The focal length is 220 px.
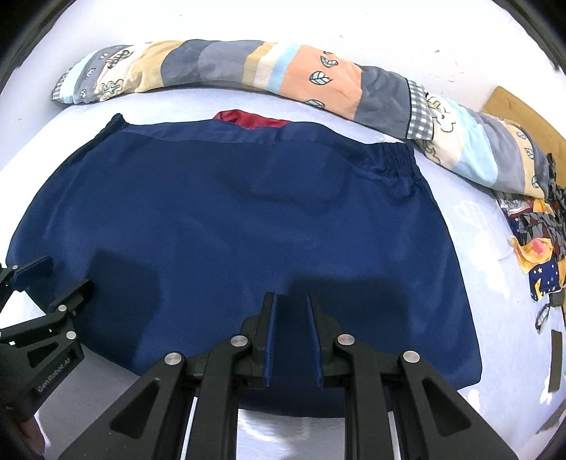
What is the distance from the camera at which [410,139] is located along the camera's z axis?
1.326 feet

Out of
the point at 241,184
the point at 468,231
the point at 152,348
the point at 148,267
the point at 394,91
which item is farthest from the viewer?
the point at 394,91

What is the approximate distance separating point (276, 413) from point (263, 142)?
0.259 meters

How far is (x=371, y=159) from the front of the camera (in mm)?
252

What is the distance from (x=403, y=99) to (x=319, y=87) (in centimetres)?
17.7

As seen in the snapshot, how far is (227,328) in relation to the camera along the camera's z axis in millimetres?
120

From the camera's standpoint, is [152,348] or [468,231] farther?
[468,231]

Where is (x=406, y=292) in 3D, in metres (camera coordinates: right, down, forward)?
(0.105, 0.044, 0.167)

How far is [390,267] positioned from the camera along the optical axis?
0.579ft

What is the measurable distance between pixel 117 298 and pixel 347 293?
168 mm

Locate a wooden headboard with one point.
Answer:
[524, 110]

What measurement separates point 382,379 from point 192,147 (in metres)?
0.263

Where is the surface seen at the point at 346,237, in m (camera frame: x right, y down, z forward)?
(0.051, -0.004, 0.180)

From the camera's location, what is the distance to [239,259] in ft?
0.484

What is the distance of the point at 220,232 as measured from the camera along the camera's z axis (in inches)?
6.06

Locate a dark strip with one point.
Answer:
[555, 361]

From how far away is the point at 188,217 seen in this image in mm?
156

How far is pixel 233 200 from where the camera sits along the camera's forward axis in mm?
170

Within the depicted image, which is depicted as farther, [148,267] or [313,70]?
[313,70]
